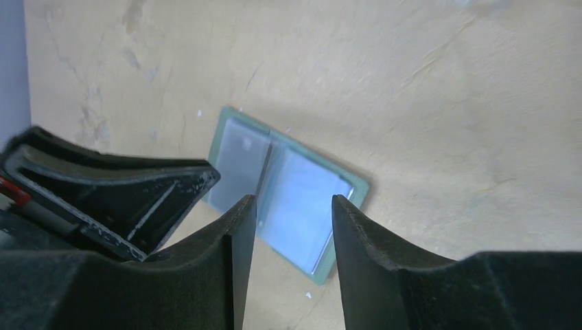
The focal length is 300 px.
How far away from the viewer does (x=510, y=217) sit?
0.188 metres

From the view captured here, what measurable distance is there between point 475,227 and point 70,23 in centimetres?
53.6

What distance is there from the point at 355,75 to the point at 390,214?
10.8 centimetres

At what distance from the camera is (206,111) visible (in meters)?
0.304

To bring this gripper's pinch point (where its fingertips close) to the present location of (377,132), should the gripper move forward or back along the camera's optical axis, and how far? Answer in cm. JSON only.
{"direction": "forward", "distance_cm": 7.1}

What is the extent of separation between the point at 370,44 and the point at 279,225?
0.164m

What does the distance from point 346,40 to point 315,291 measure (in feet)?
0.709

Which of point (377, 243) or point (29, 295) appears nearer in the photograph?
point (29, 295)

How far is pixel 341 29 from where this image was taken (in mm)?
221

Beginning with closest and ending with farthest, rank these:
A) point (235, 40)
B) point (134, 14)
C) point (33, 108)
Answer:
point (235, 40) < point (134, 14) < point (33, 108)

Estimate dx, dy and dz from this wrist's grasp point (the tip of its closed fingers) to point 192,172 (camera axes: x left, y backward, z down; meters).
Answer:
(0.076, -0.073, -0.013)

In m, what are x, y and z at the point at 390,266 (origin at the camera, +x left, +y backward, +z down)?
(-0.019, -0.061, 0.020)

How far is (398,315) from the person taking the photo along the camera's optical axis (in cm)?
6.0

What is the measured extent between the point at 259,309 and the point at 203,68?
255 mm

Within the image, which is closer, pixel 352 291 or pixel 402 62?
pixel 352 291

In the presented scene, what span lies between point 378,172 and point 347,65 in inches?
3.31

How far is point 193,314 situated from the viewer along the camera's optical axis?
6.3cm

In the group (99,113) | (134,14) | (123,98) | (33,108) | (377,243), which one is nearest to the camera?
(377,243)

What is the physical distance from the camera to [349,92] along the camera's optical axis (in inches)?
8.92

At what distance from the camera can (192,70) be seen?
0.998 ft

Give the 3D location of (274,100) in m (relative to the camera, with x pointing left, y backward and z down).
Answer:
(0.020, -0.261, -0.061)

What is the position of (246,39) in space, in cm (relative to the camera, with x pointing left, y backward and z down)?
(4.4, -26.5, -11.6)

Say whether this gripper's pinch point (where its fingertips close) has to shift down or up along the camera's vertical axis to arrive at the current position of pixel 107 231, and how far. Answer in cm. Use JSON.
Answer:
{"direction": "down", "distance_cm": 2.4}

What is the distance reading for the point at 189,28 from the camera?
0.974 feet

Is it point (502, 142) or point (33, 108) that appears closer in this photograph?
point (502, 142)

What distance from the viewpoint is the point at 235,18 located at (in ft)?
0.877

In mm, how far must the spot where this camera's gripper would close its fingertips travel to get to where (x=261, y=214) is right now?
135
